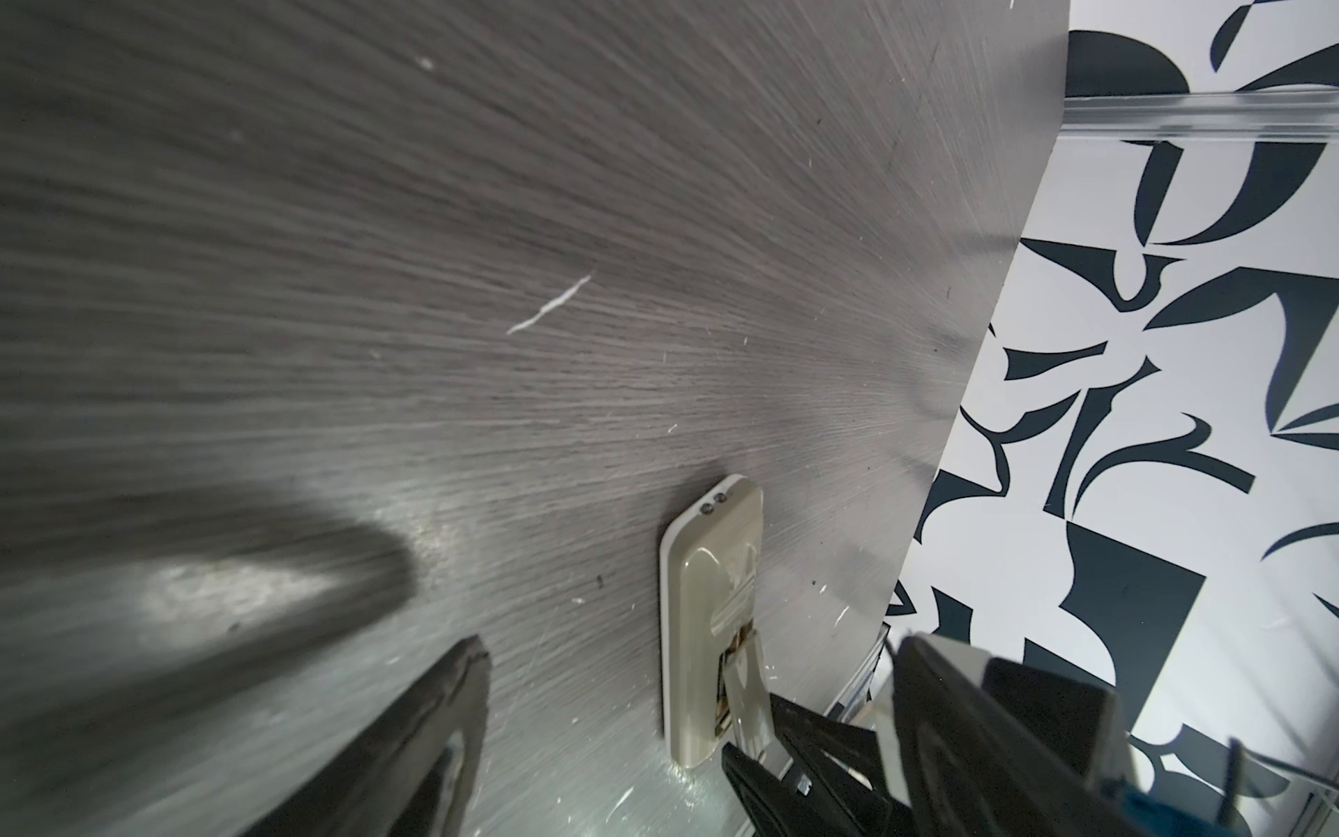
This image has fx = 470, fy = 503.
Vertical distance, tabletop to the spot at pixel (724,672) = 0.9 inches
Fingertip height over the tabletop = 2.0 inches
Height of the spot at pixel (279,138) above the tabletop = 0.0 inches
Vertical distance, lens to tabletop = 3.5 inches
